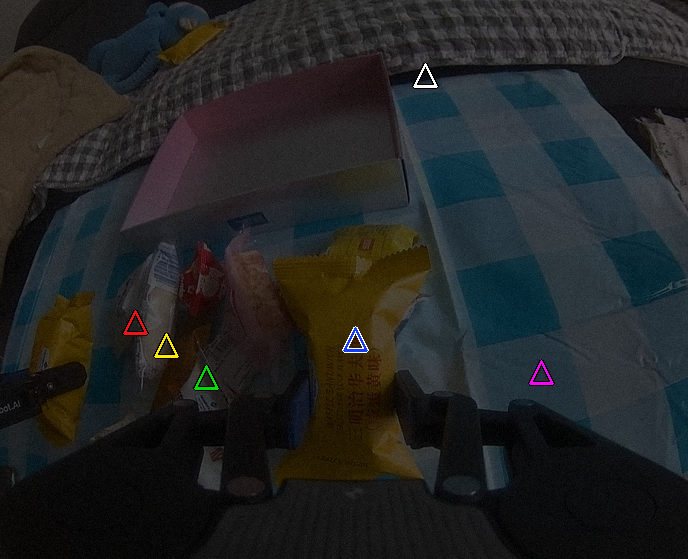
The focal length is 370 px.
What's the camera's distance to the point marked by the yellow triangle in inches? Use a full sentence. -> Seen from the camera, the point marked by the yellow triangle lies at a depth of 8.7 inches.
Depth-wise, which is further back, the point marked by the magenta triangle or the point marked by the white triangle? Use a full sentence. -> Of the two, the point marked by the magenta triangle and the point marked by the white triangle, the farther is the point marked by the white triangle.
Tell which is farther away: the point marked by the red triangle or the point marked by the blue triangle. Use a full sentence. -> In terms of distance to the camera, between the point marked by the red triangle and the point marked by the blue triangle the larger belongs to the point marked by the red triangle.
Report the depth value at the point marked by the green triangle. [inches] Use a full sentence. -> The z-distance from the camera to the point marked by the green triangle is 7.9 inches.
